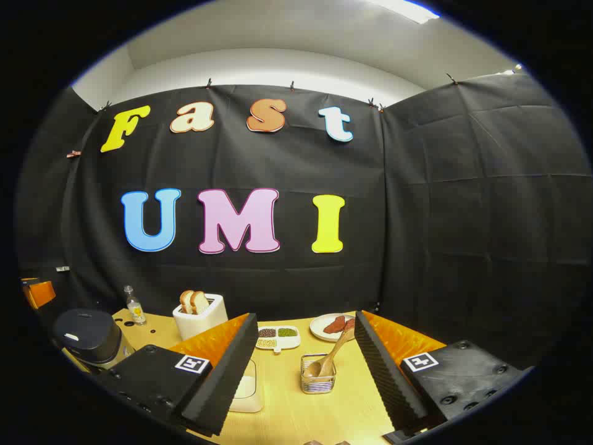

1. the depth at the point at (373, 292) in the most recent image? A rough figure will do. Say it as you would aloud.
one hundred one centimetres
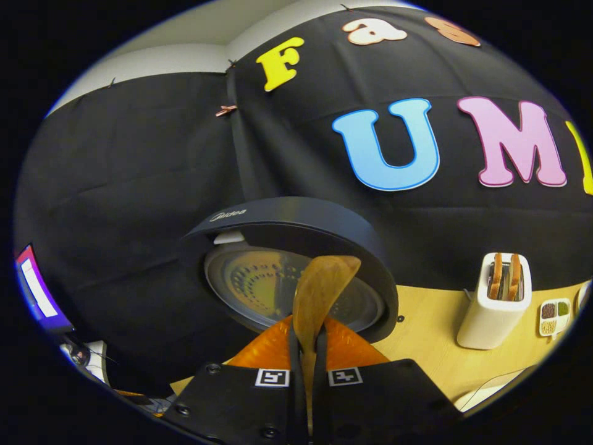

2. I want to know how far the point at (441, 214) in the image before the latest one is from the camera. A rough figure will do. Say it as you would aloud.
seventy-six centimetres
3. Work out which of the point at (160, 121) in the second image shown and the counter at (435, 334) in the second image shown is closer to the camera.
the counter at (435, 334) in the second image shown
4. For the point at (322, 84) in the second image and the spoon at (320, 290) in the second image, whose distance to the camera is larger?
the point at (322, 84) in the second image
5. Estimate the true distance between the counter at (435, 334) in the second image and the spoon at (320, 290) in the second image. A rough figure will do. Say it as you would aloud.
forty-nine centimetres
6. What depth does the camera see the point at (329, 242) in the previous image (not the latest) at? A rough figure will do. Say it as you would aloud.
ninety-five centimetres
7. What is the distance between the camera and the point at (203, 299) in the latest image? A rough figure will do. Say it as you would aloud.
eighty centimetres
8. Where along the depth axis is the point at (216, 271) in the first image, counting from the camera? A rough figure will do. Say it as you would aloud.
eighty centimetres
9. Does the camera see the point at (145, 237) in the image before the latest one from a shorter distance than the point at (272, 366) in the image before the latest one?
no
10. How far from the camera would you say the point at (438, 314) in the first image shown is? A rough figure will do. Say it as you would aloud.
sixty-five centimetres
